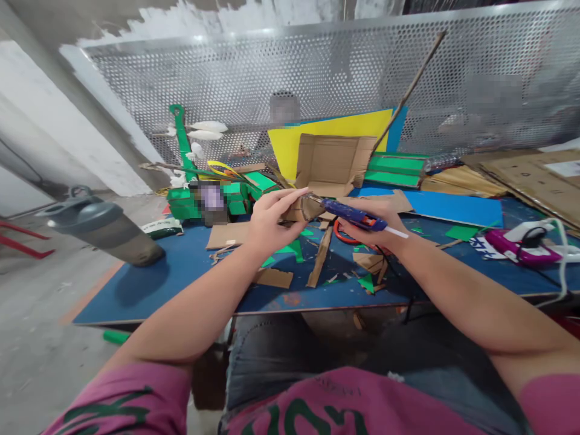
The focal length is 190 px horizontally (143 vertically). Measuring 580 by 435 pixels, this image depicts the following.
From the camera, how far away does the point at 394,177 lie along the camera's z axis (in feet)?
1.90

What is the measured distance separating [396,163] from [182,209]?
2.102 ft

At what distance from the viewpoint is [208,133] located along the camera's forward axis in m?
0.55

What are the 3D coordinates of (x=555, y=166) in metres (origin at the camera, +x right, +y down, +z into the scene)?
(0.777, -0.195, 0.531)

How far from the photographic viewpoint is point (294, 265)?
403mm

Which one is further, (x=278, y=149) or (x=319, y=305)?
(x=278, y=149)

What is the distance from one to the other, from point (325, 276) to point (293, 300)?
8.2cm

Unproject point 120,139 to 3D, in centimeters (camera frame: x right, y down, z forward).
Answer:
(-177.5, -108.9, 206.5)

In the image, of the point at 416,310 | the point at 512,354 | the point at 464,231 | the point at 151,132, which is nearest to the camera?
the point at 512,354

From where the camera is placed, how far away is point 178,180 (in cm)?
54.1

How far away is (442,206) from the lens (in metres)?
0.50

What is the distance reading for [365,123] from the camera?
22.85 inches

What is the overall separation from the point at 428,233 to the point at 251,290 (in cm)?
43.5

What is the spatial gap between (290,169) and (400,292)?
1.780ft

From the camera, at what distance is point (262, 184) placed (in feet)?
1.81

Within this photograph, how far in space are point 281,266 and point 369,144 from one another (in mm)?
522

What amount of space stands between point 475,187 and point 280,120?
1.11 m

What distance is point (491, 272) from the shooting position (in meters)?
0.35

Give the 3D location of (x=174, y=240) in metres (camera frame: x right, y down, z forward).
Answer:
(-0.311, 0.083, 0.524)

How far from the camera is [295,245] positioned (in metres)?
0.45

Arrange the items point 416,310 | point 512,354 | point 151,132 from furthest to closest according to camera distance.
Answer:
1. point 151,132
2. point 416,310
3. point 512,354

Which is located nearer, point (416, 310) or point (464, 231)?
point (464, 231)

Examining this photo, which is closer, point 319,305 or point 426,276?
point 426,276
